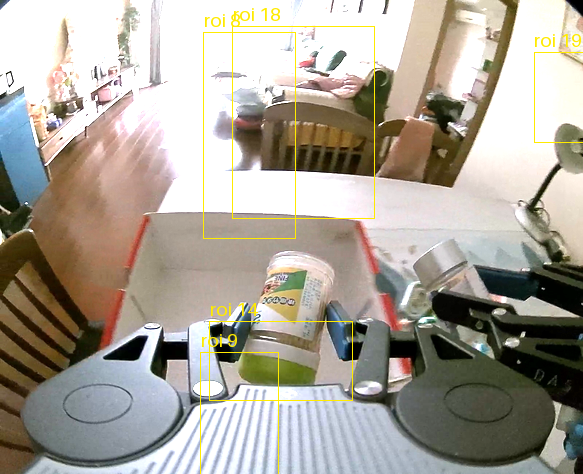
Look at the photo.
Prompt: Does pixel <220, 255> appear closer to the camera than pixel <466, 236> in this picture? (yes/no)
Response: yes

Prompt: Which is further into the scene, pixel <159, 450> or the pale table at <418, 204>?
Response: the pale table at <418, 204>

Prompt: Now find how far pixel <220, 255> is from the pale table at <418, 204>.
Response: approx. 48.6 centimetres

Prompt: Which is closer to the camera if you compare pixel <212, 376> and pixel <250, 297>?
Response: pixel <212, 376>

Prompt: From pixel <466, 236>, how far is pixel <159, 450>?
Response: approx. 68.5 centimetres

